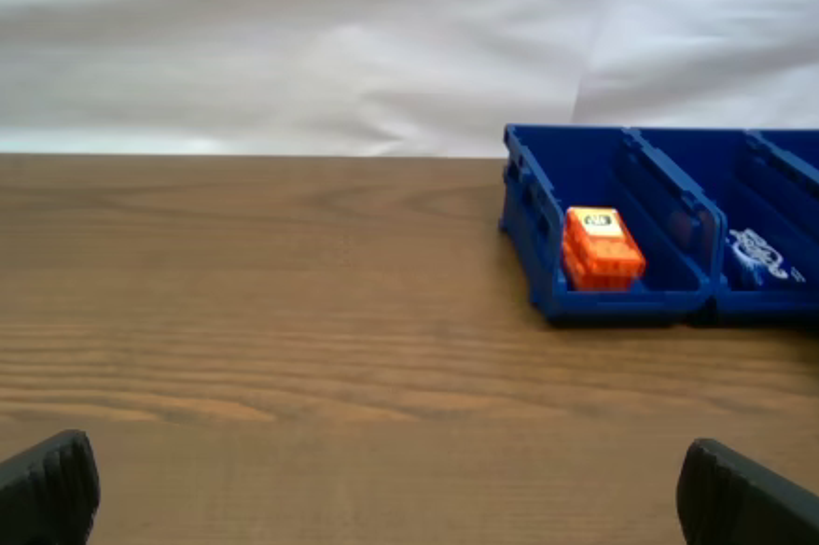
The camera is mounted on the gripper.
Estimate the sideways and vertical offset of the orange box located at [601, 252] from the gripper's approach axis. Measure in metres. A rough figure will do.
0.13 right; 0.10 down

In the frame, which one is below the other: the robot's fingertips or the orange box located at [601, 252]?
the robot's fingertips

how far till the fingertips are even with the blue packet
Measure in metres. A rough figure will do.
0.29

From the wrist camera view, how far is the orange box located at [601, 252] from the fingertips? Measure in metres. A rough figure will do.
0.33

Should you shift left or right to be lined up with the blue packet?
right

